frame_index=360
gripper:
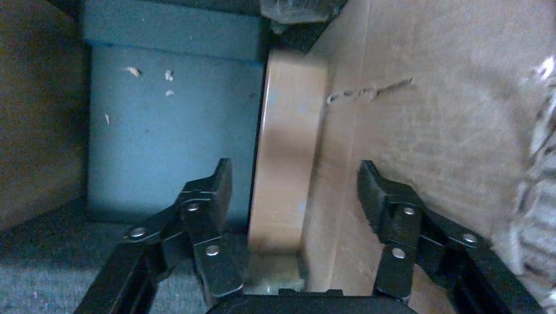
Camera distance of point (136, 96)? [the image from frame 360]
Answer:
Approximately 10.7 inches.
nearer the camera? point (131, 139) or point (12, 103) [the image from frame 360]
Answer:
Point (12, 103).
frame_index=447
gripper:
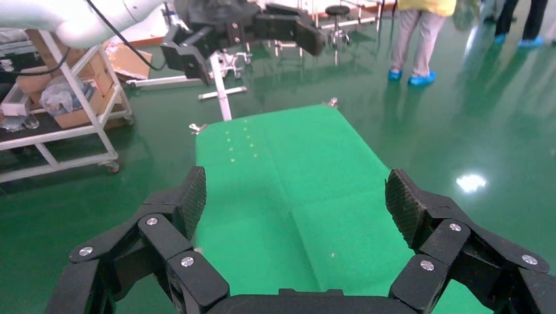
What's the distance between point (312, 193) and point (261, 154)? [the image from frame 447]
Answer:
Approximately 9.1 inches.
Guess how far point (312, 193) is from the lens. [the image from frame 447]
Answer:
Approximately 29.1 inches.
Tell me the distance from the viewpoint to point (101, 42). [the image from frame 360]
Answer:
Approximately 10.1 inches.
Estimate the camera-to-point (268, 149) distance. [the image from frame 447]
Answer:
Approximately 35.8 inches.
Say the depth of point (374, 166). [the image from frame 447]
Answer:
Approximately 31.0 inches.
